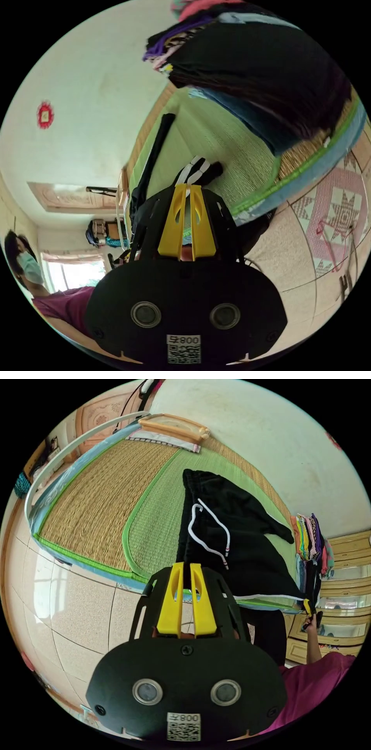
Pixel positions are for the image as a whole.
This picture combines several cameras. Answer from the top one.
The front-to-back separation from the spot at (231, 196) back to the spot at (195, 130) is 119 millimetres.
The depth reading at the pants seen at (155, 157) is 603 millimetres.
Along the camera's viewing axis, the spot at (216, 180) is 296 millimetres out.
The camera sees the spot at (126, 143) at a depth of 1000 millimetres.
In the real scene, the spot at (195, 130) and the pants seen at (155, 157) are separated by 309 millimetres, point to point.
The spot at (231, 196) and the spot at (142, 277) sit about 260 millimetres from each other.
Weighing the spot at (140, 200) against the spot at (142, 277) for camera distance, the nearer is the spot at (142, 277).
